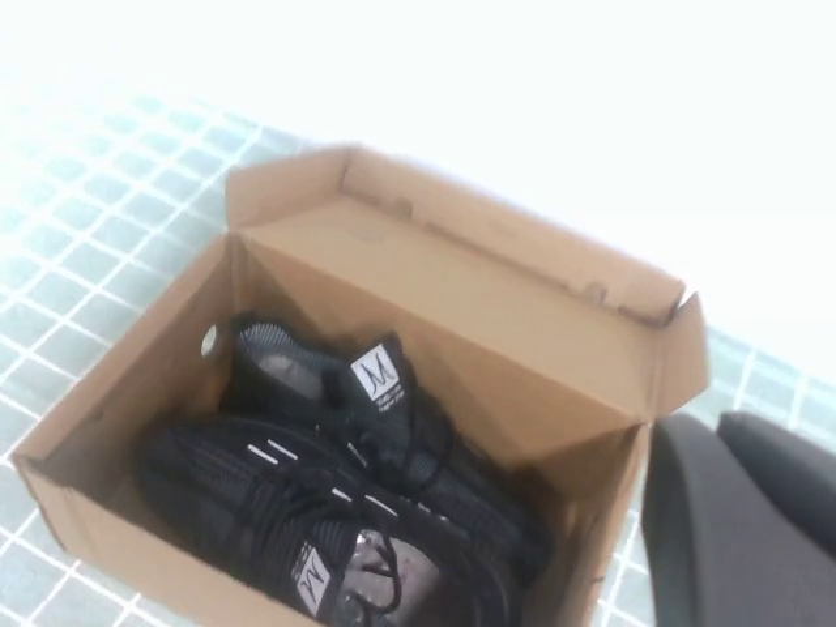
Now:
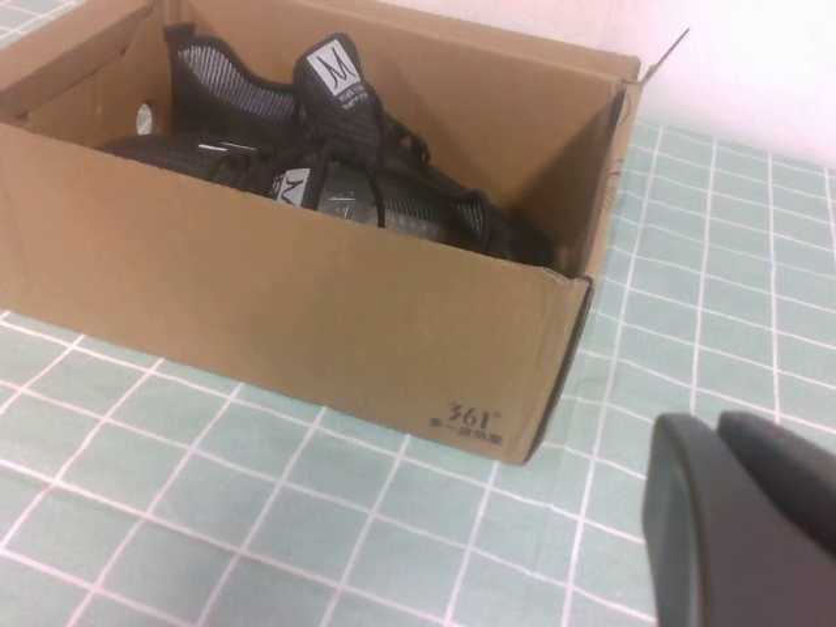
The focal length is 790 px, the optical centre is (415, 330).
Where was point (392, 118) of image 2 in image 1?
[425, 391]
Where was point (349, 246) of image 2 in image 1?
out of view
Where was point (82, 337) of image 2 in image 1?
[138, 597]
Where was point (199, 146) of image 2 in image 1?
[247, 448]
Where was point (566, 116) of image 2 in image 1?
[584, 426]
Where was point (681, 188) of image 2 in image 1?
[704, 418]
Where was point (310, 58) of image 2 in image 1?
[354, 365]
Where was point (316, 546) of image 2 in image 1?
out of view
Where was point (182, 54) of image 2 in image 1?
[243, 334]
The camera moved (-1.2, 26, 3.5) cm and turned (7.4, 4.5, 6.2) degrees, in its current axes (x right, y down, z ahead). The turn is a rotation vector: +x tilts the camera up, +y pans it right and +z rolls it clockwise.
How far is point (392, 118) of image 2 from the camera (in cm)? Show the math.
Match in image 1: (425, 391)
Lens distortion: small
Without the rotation = (425, 391) rotated by (-7.4, -4.5, -6.2) degrees = (375, 497)
Disparity in y = 497 − 118 = 379 px
Pixels from centre = 497 − 330 = 167 px
Depth = (focal length × move down − pixels from centre × move ahead) ÷ disparity = (790 × 26 − 167 × 3.5) ÷ 379 = (20540 − 584.5) ÷ 379 = 19955.5 ÷ 379 = 52.7 cm
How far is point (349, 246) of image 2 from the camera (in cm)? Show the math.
Match in image 1: out of view, so can't triangulate
Depth ≈ 34.3 cm
